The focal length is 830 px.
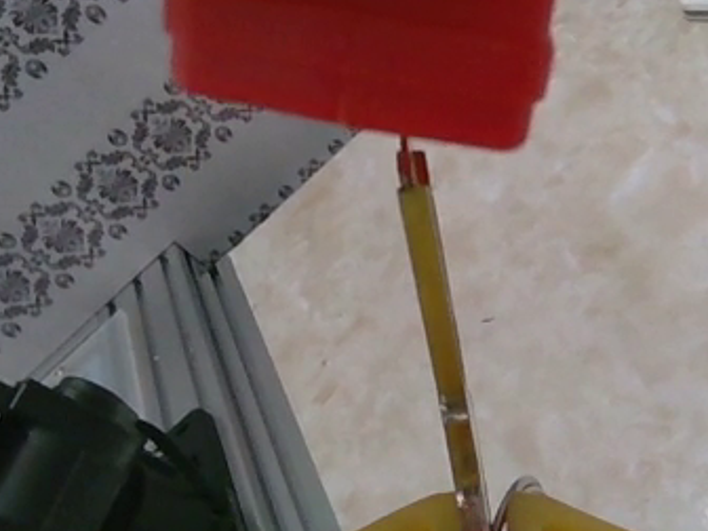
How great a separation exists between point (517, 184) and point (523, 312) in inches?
3.82

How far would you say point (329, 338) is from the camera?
520 millimetres

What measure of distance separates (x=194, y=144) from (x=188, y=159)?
1.4 centimetres

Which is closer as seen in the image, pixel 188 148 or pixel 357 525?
pixel 357 525

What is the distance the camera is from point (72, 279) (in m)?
0.722

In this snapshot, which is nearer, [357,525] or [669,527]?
[669,527]

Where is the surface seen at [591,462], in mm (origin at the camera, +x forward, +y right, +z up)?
(352, 103, -85)

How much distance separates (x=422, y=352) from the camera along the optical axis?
1.506ft

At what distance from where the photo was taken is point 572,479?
353 millimetres

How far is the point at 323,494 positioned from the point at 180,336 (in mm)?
229

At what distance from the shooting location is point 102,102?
0.661m

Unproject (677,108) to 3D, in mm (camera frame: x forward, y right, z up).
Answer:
(440, 180, 88)

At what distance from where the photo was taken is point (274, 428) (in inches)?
20.43

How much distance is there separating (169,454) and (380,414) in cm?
10.9

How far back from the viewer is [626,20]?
0.518m

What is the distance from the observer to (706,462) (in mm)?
317

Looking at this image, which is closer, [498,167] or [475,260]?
[475,260]

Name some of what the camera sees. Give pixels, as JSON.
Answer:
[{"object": "key", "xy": [441, 327]}]
